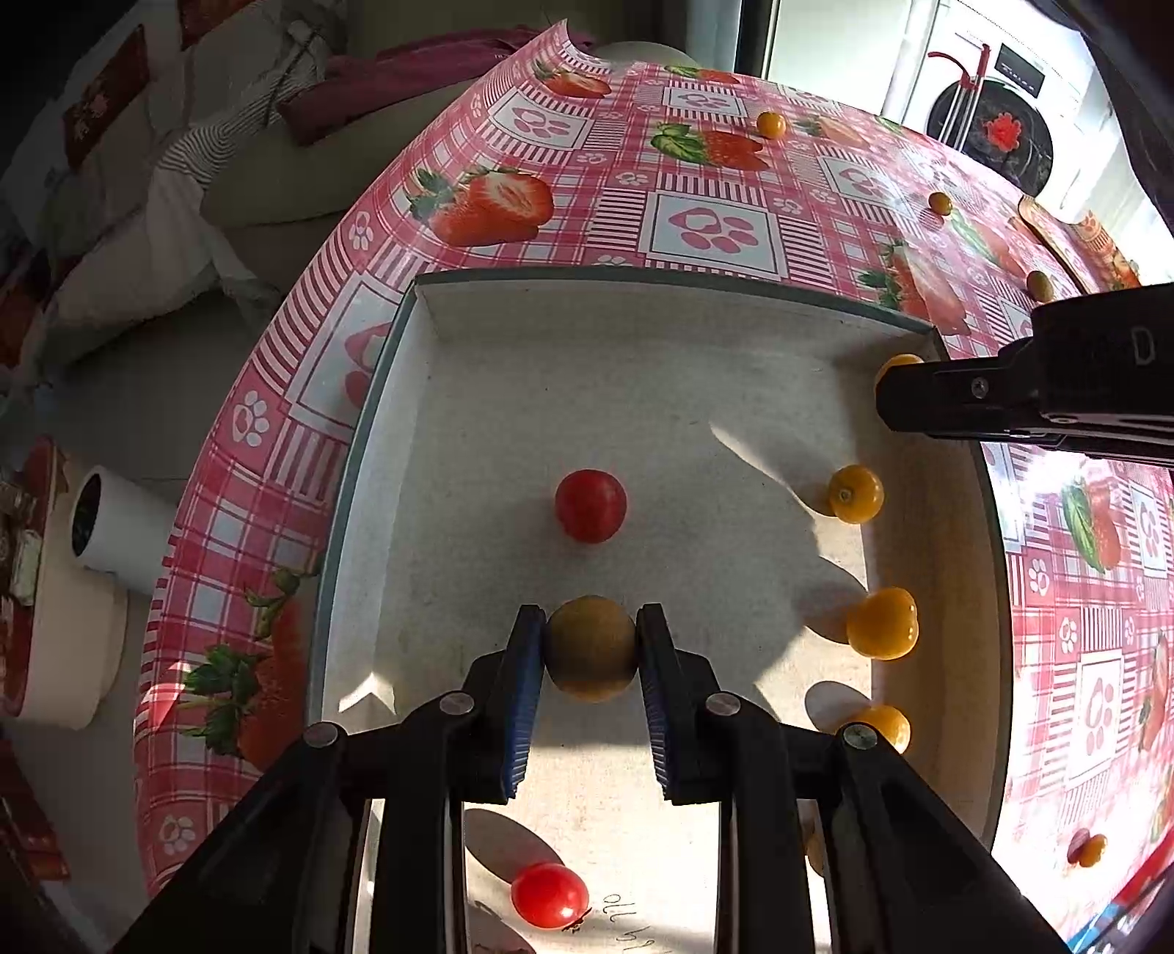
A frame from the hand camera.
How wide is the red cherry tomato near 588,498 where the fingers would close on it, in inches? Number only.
0.8

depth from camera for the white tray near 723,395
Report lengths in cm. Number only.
15.9

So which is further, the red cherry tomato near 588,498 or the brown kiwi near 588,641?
red cherry tomato

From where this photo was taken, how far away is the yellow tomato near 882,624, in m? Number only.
0.110

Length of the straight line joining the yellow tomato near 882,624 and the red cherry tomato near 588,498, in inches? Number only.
3.8

